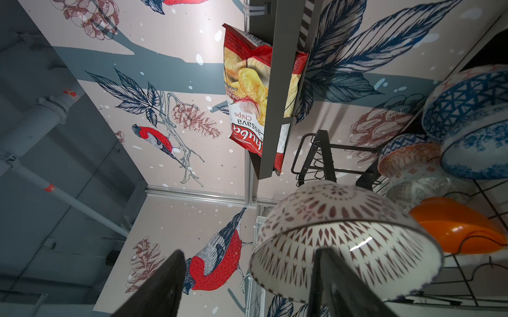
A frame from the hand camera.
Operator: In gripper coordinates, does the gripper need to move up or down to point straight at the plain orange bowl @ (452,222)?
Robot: In the end effector's frame, the vertical direction toward the plain orange bowl @ (452,222) is down.
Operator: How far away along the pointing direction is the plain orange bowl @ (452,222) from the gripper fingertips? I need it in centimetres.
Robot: The plain orange bowl @ (452,222) is 11.9 centimetres ahead.
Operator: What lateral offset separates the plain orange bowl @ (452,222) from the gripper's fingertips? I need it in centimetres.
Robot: Probably 28.2 centimetres to the right.
